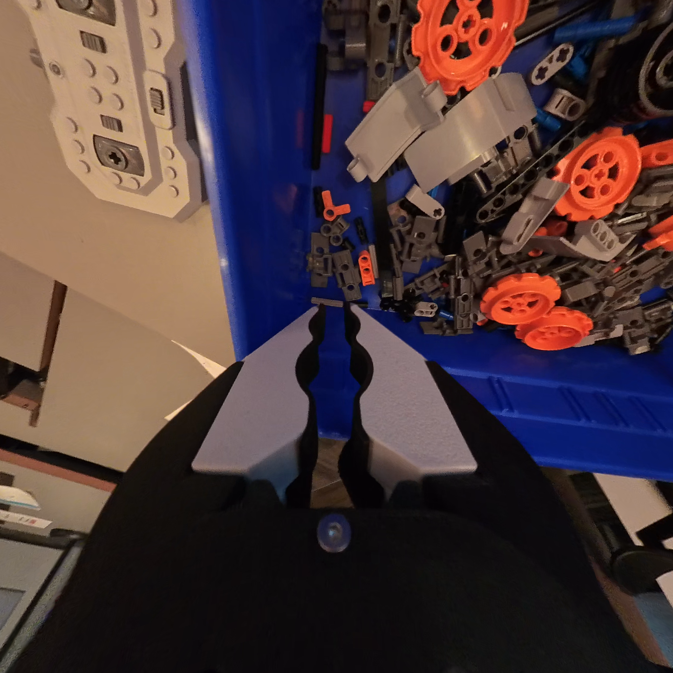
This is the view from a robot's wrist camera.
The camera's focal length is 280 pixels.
the spot at pixel column 372, row 165 / the spot at pixel column 645, row 550 distance (cm): 51
which nearer the spot at pixel column 570, row 284 vs the spot at pixel column 669, row 114: spot at pixel column 669, row 114
the spot at pixel column 372, row 165 distance from viewpoint (cm): 14
